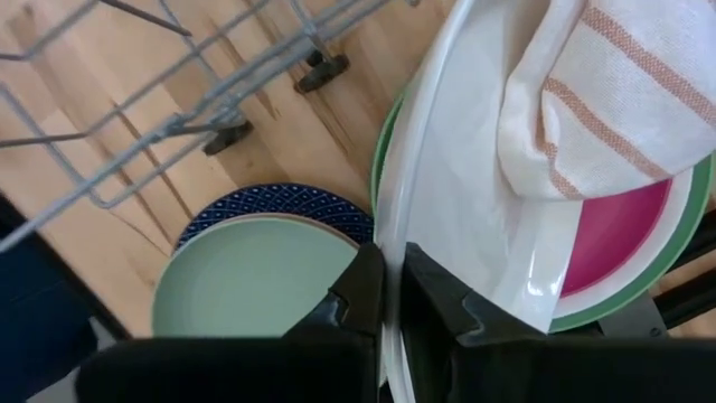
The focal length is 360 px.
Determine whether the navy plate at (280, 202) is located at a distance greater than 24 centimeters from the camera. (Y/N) Y
